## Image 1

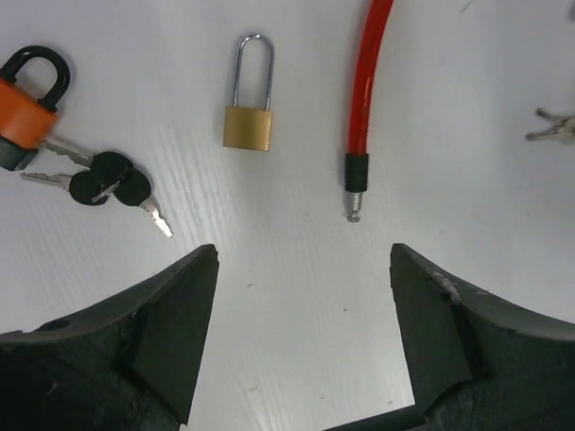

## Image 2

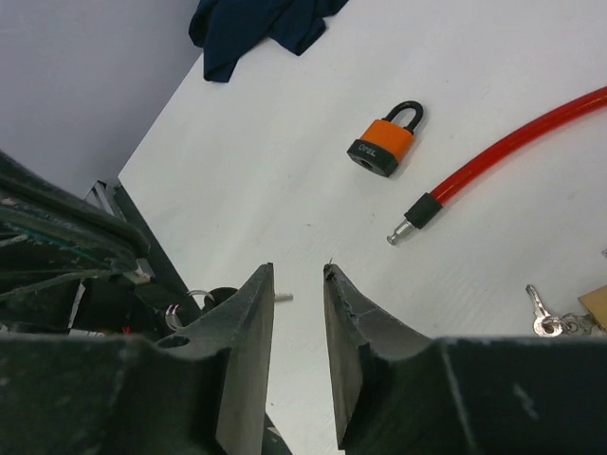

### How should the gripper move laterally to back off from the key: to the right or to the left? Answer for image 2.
left

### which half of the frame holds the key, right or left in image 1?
left

